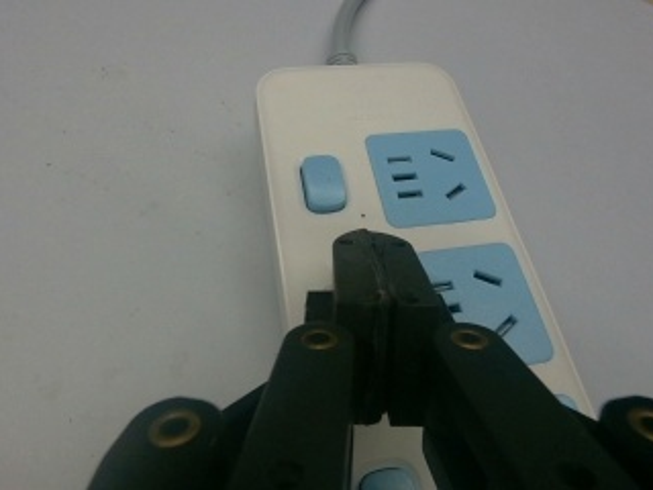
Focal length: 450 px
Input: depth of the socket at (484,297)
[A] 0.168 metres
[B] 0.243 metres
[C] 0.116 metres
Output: C
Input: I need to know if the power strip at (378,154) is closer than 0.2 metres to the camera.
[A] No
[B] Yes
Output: B
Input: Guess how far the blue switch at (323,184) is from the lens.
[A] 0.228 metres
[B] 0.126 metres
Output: B
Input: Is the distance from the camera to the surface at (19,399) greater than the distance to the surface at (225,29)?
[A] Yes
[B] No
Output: B
